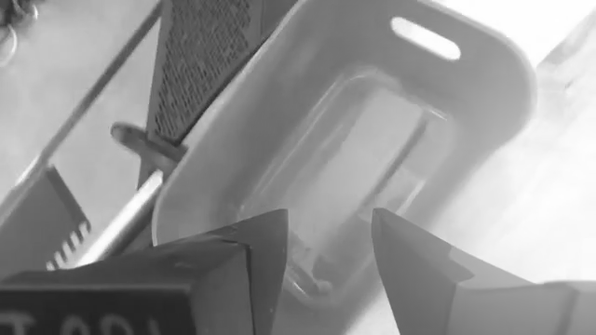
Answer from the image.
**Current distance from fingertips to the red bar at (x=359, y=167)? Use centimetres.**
6 cm

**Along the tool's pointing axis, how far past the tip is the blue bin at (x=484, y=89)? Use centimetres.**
3 cm

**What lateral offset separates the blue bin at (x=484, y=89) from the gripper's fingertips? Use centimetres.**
Right 7 cm

